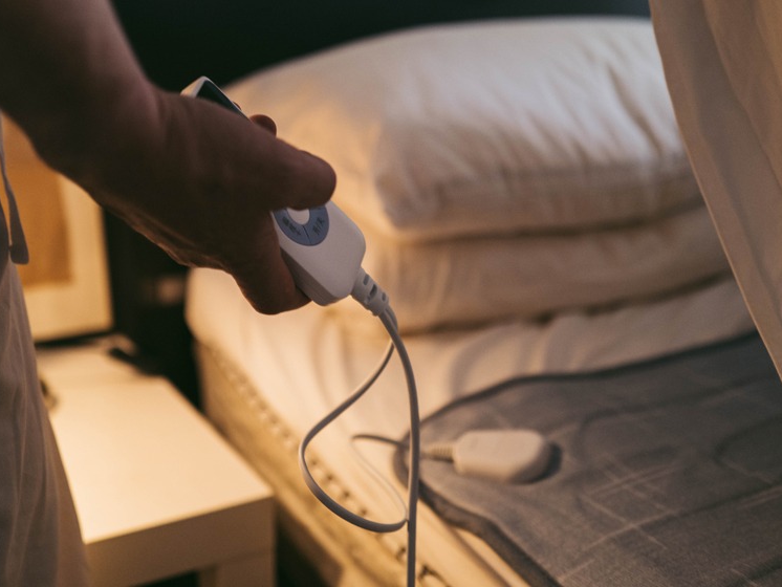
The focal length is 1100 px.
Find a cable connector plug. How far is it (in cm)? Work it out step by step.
Position in the image: (497, 454)
Endpoints: (424, 451), (552, 457)
Size in pixels = sqrt((552 - 424)^2 + (457 - 451)^2) = 128 px
True size ≈ 10.0 cm
Distance from the camera = focal length * true size / size in pixels = 1100 * 10.0 / 128 = 85.9 cm
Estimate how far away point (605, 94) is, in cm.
113.1
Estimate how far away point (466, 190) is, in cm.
104.7
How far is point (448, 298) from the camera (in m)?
1.087
